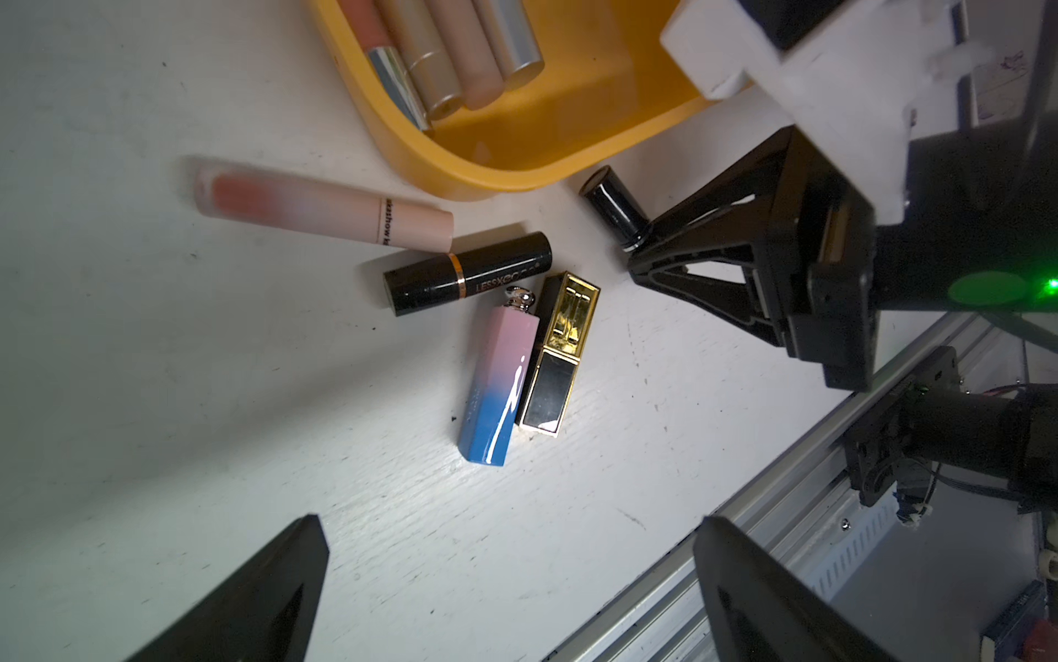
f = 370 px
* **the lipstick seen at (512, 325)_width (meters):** 0.023
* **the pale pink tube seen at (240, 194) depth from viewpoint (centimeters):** 13.5
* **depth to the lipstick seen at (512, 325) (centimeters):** 17.4
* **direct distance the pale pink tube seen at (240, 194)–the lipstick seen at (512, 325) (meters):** 0.114
